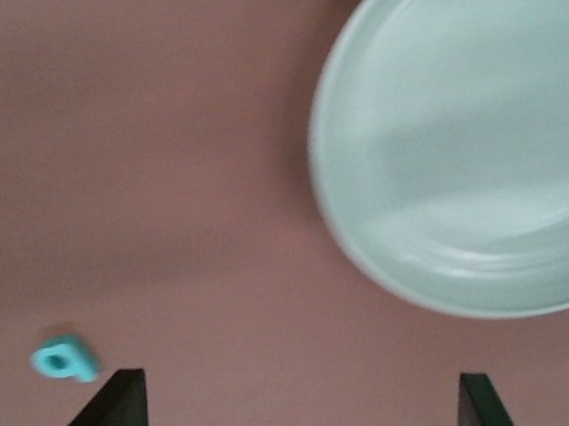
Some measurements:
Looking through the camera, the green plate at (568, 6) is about 238 mm away.
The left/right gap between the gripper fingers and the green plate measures 105 mm to the right.
